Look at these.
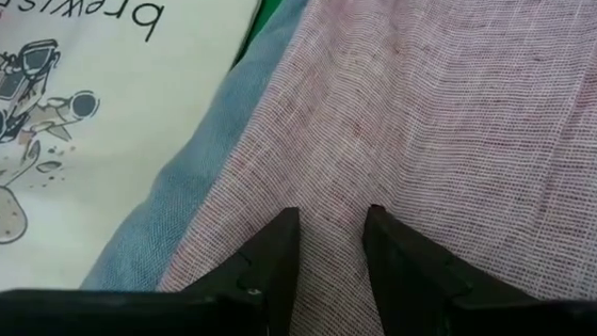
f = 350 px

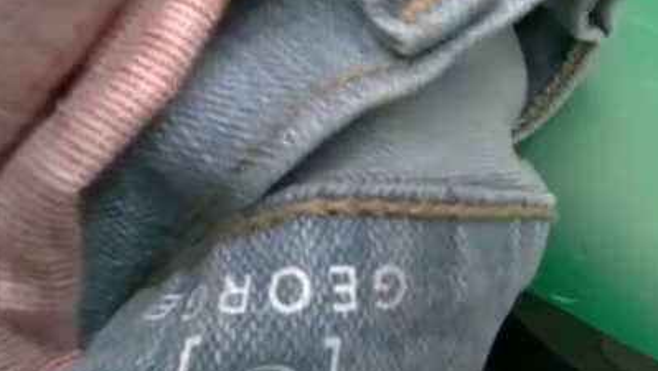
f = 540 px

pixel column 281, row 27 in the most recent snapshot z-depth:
6.6 cm.
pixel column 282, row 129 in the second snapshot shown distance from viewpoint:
6.2 cm.
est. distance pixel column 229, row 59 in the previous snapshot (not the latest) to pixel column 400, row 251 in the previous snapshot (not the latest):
16.7 cm.
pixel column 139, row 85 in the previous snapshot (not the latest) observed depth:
20.6 cm.
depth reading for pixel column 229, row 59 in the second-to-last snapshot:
20.6 cm.
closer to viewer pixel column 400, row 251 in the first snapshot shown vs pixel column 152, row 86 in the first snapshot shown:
Pixel column 400, row 251 in the first snapshot shown.
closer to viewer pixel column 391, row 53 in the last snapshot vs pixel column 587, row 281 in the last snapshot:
Pixel column 391, row 53 in the last snapshot.
